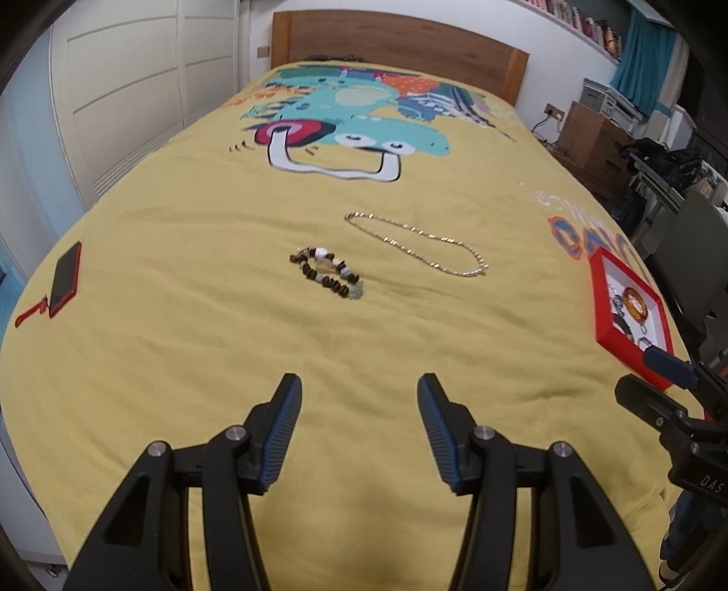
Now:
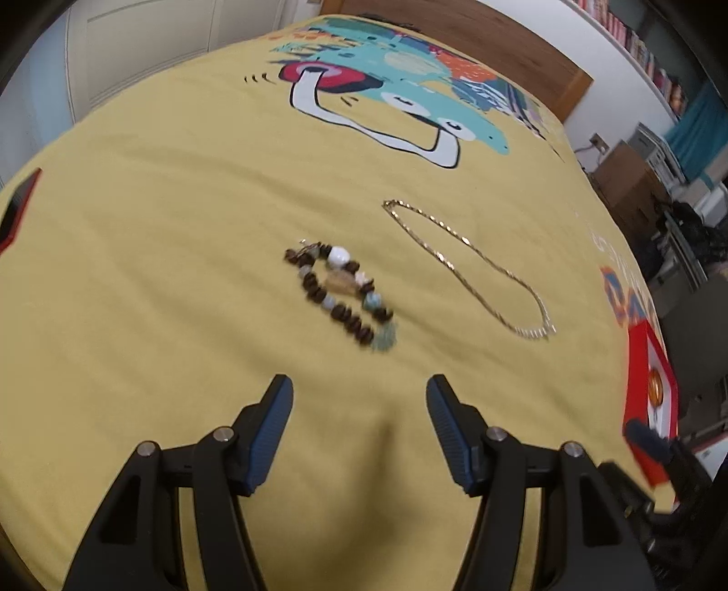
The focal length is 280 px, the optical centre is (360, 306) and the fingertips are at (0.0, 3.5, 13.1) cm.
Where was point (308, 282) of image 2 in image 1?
[305, 268]
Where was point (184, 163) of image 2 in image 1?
[209, 219]
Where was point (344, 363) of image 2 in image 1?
[334, 307]
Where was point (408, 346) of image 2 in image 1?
[373, 293]
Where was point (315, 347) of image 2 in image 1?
[316, 301]
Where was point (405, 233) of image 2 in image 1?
[361, 231]
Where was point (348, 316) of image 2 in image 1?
[332, 282]
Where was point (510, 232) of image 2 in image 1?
[444, 213]
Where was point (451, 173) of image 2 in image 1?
[394, 184]
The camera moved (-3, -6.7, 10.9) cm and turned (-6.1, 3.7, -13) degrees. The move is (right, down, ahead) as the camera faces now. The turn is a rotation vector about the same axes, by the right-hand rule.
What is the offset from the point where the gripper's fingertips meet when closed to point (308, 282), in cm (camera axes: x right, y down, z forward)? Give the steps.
Match in image 1: (305, 268)
Lens distortion: small
Corrected for the turn = (305, 268) rotated by (6.1, -3.7, 13) degrees = (298, 223)
Disparity in y = 223 - 282 = -59 px
Pixels from centre = 223 - 306 = -83 px
Depth = (focal length × move down - pixels from centre × move ahead) / disparity = (280 × (-6.7) - (-83) × 10.9) / (-59) = (-1876 - (-904.7)) / (-59) = -971.3 / (-59) = 16.5 cm
Right of the camera = (x - centre x) × depth / focal length = (308 - 360) × 16.5 / 280 = -3.1 cm
Down from the camera = (y - centre y) × depth / focal length = (282 - 306) × 16.5 / 280 = -1.4 cm
Offset = (right, down, depth) - fingertips = (-3.1, -1.4, 16.5) - (0.0, 3.5, 13.1) = (-3.1, -4.9, 3.4) cm
Would closing now pinch that exact spot? no
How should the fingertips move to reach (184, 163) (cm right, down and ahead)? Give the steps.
Match in image 1: (209, 219)
Lens distortion: too large to triangulate
Depth by eye ≈ 19.1 cm
Right of the camera ≈ -15.8 cm
Down from the camera ≈ -12.9 cm
Offset = (right, down, depth) - fingertips = (-15.8, -12.9, 19.1) - (0.0, 3.5, 13.1) = (-15.8, -16.4, 6.0) cm
Would closing now pinch that exact spot? no
